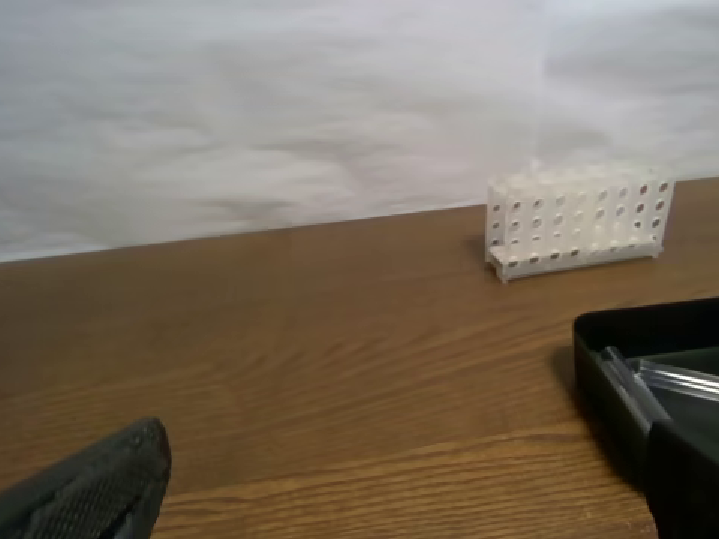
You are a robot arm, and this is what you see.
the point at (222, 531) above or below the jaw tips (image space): Below
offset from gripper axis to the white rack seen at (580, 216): Right: 5.9 inches, down: 3.5 inches
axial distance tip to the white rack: 15.2 inches
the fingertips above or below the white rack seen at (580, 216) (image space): Below
